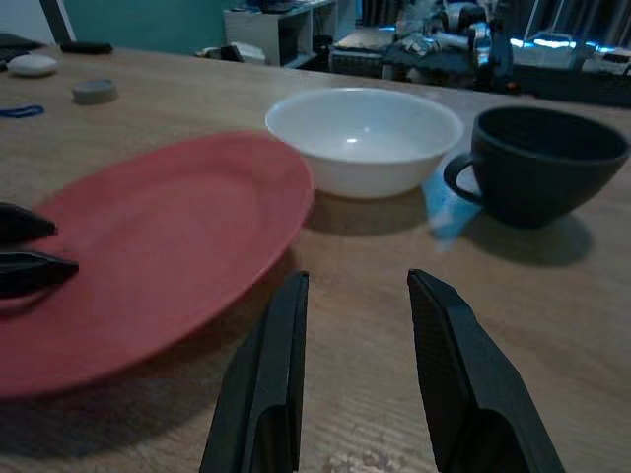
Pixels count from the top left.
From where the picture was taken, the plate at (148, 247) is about 25.3 cm away.
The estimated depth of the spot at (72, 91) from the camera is 51.4 cm.
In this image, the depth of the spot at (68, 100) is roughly 49.9 cm.
